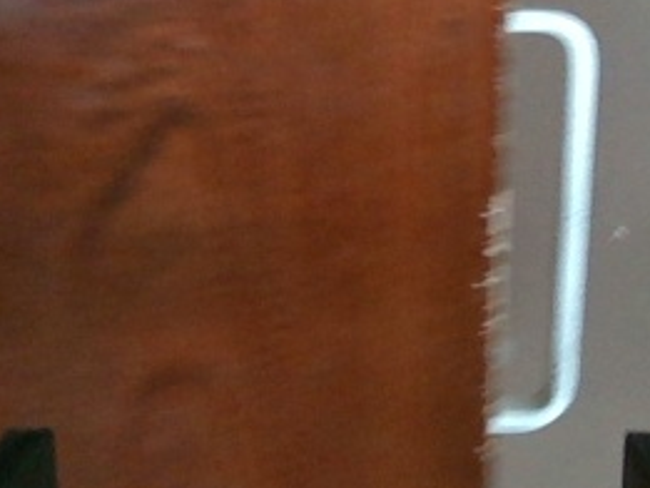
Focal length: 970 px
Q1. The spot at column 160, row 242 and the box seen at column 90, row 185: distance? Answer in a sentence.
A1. A string stretched from the spot at column 160, row 242 to the box seen at column 90, row 185 would measure 0.028m.

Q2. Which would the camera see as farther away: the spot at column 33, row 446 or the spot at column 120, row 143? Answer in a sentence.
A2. Given the spot at column 33, row 446 and the spot at column 120, row 143, the farther one from the lens is the spot at column 120, row 143.

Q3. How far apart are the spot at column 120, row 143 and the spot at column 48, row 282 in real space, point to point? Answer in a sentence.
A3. The straight-line distance between the spot at column 120, row 143 and the spot at column 48, row 282 is 0.054m.

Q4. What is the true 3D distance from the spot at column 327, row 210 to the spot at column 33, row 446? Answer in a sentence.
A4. From the spot at column 327, row 210 to the spot at column 33, row 446 it is 0.161m.

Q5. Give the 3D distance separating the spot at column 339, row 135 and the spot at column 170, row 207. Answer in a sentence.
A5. The distance from the spot at column 339, row 135 to the spot at column 170, row 207 is 0.058m.

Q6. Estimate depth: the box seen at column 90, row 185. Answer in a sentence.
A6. The z-distance from the camera to the box seen at column 90, row 185 is 0.307m.

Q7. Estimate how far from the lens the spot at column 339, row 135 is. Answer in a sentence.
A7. Relative to the camera, the spot at column 339, row 135 sits at a depth of 0.292m.

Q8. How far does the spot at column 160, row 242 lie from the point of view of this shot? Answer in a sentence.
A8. The spot at column 160, row 242 is at a depth of 0.312m.

